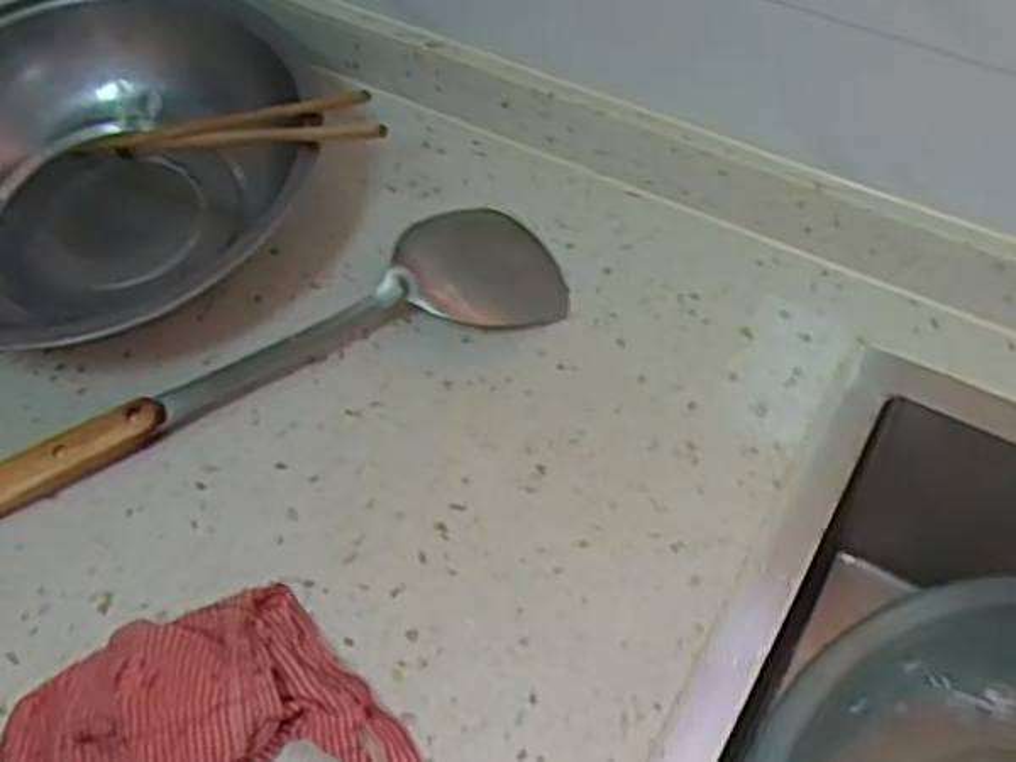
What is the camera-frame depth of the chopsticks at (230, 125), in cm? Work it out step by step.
Edge pixels: (78, 150), (384, 129)
True span across the line of sight ≈ 18.3 cm
Apparent span = sqrt((384 - 78)^2 + (150 - 129)^2) = 307 px
Focal length ≈ 1030 px
Distance = focal length * true span / apparent span = 1030 * 18.3 / 307 = 61.4 cm
